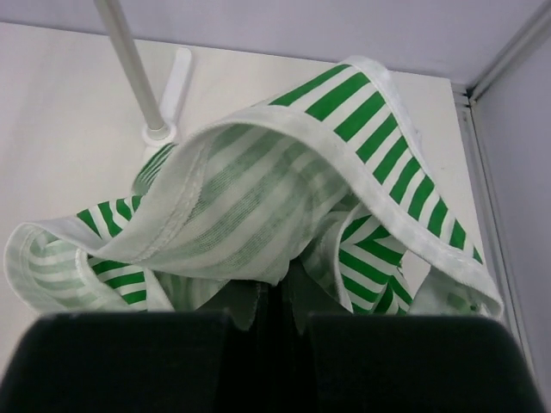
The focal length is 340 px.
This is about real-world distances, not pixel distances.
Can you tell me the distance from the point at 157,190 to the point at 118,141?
504 mm

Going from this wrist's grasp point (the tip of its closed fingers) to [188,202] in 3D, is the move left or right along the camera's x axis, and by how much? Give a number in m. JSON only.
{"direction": "left", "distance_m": 0.026}

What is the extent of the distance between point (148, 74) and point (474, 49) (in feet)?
1.979

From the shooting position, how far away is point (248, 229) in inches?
4.19

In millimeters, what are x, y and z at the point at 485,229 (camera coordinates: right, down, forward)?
(356, 33, 578)

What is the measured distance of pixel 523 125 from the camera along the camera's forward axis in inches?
23.15

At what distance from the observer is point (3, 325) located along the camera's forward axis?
1.395 ft

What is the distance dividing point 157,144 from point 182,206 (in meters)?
0.458

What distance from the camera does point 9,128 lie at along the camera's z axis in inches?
20.76

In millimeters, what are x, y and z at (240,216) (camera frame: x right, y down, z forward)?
(-12, 2, 105)

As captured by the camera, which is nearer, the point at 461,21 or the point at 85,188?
the point at 85,188

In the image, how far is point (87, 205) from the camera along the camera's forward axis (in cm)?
49.6

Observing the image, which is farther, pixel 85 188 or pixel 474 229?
pixel 474 229

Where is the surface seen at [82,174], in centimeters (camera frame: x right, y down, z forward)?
(-30.2, -5.5, 51.3)

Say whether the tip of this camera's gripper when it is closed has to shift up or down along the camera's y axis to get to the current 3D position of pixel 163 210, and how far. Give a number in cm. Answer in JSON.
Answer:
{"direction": "up", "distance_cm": 1.9}

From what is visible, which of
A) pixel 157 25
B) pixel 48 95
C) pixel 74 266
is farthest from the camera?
pixel 157 25

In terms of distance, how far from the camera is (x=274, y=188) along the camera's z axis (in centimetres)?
10.7

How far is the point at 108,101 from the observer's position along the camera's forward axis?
22.36 inches

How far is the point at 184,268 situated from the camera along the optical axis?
0.363 feet

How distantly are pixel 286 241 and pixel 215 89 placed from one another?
55.4cm

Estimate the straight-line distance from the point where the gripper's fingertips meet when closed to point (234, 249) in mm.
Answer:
44

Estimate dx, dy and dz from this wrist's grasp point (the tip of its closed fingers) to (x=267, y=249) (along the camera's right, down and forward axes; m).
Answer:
(-0.002, -0.006, -0.039)

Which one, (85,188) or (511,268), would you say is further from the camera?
(511,268)

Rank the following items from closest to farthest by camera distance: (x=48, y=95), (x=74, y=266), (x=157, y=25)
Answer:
1. (x=74, y=266)
2. (x=48, y=95)
3. (x=157, y=25)

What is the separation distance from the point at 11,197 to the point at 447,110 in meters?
0.759

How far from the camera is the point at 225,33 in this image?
24.05 inches

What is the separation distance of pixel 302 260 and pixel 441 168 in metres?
0.559
